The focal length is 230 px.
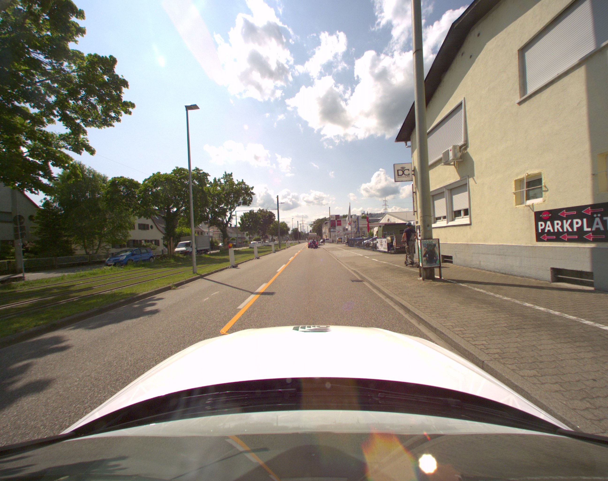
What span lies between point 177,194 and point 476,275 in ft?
84.3

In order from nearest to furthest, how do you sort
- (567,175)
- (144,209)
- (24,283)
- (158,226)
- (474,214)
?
(567,175) → (474,214) → (24,283) → (144,209) → (158,226)

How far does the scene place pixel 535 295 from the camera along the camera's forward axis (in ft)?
15.6

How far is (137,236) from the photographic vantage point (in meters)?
37.9

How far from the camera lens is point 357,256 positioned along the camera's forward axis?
57.6 feet

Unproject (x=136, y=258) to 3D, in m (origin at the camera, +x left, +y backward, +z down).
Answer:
(14.80, -19.59, 1.63)

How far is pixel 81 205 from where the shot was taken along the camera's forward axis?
80.1 ft

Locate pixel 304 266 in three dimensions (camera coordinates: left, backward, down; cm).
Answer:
(21, -1284, 153)

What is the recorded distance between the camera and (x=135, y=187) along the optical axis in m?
22.0

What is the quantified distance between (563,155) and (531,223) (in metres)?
1.74

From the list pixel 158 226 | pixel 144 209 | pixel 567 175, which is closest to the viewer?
pixel 567 175

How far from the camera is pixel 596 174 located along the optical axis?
4.81 meters

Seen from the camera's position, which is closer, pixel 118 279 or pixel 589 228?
pixel 589 228

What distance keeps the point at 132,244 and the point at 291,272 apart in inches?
1354

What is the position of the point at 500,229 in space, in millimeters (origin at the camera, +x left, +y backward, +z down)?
(-6141, -7274, -319)

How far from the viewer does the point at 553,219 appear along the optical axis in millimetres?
5648

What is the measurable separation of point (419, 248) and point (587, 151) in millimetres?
4025

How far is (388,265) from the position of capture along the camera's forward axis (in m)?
11.1

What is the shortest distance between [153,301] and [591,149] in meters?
11.2

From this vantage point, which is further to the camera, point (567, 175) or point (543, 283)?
point (543, 283)

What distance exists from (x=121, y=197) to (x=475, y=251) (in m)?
30.5

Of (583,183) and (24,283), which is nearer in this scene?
(583,183)

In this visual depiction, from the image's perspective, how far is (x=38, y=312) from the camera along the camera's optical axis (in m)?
5.79
